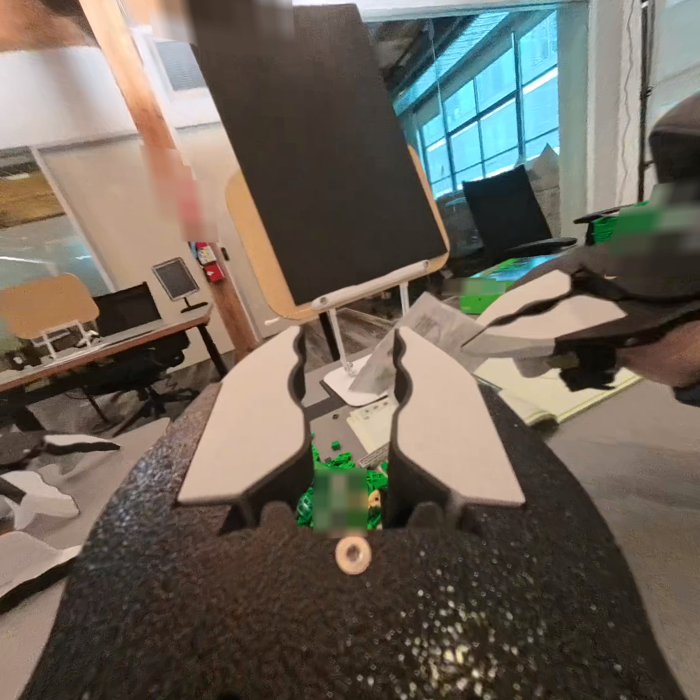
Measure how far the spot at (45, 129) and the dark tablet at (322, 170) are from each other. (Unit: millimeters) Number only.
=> 3898
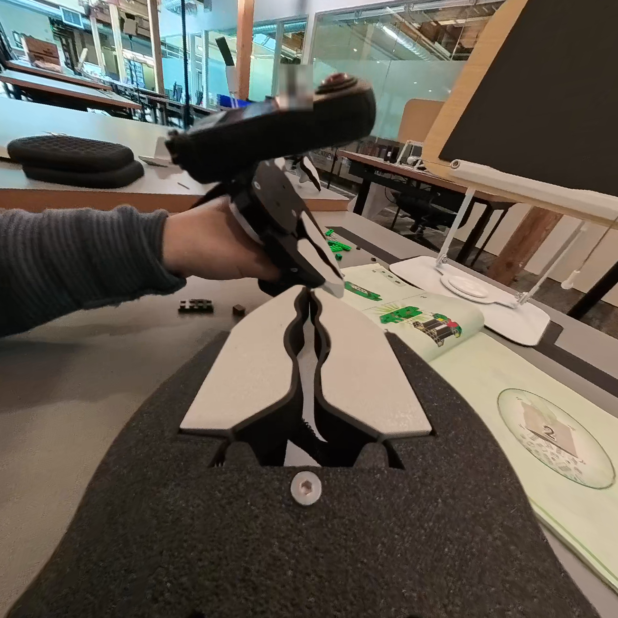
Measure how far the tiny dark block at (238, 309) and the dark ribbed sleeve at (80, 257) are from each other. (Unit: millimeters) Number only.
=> 123
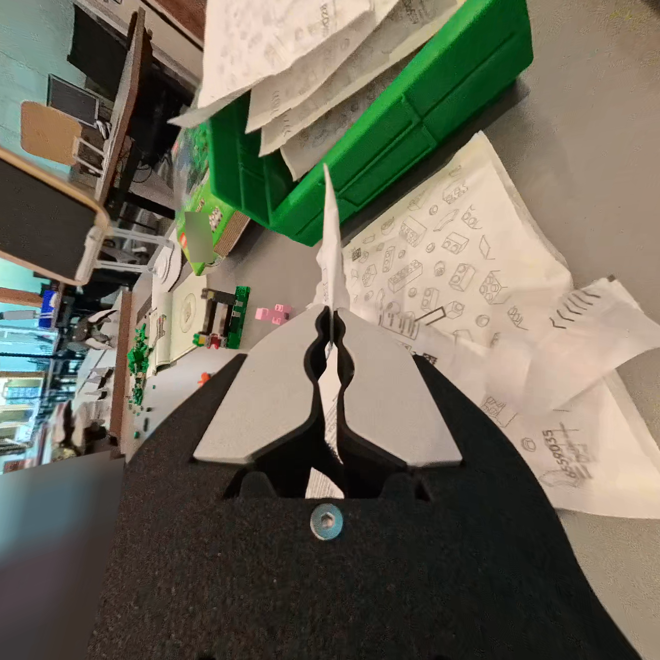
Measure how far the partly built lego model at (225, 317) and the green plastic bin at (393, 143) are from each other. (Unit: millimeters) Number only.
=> 315
